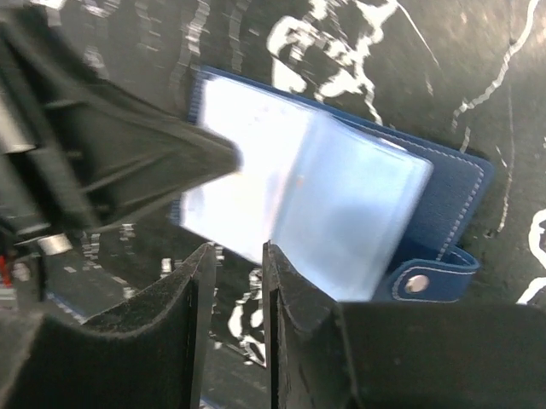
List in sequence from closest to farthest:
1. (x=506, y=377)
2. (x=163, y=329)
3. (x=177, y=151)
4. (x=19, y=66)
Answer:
(x=506, y=377) < (x=163, y=329) < (x=19, y=66) < (x=177, y=151)

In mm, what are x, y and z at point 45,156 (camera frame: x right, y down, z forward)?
(-95, -20, 150)

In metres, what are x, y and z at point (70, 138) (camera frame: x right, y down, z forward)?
(-0.092, -0.030, 0.163)

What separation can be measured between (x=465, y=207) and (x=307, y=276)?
8.2cm

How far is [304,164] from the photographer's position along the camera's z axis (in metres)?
0.195

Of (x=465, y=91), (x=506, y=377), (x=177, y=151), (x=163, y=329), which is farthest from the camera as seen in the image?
(x=177, y=151)

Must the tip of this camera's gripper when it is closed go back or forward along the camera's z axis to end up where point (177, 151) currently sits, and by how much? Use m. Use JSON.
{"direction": "forward", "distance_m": 0.036}

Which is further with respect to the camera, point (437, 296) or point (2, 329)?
point (437, 296)

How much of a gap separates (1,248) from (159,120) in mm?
328

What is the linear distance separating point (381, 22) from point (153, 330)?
16.4 centimetres

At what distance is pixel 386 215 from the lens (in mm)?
169

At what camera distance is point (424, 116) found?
0.171 meters

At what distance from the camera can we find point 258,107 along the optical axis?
0.655ft

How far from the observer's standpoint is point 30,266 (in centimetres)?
36.3

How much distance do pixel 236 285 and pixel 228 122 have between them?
0.108 metres

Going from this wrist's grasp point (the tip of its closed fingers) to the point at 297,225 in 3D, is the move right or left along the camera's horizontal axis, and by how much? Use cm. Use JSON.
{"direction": "right", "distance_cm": 2.8}

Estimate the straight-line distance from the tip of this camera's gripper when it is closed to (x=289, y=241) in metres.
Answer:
0.064

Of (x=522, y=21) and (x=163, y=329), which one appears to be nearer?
(x=163, y=329)

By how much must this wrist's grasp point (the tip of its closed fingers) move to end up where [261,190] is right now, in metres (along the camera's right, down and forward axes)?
(0.008, -0.027, 0.061)

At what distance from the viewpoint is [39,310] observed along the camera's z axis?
1.259ft

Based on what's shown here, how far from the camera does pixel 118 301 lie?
12.57 inches

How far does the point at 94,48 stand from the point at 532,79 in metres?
0.255

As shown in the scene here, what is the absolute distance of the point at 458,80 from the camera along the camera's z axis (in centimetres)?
16.2

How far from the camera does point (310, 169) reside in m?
0.194

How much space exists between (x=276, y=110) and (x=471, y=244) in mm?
115

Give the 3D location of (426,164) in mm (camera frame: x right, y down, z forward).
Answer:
(64, -17, 158)

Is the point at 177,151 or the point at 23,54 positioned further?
the point at 177,151
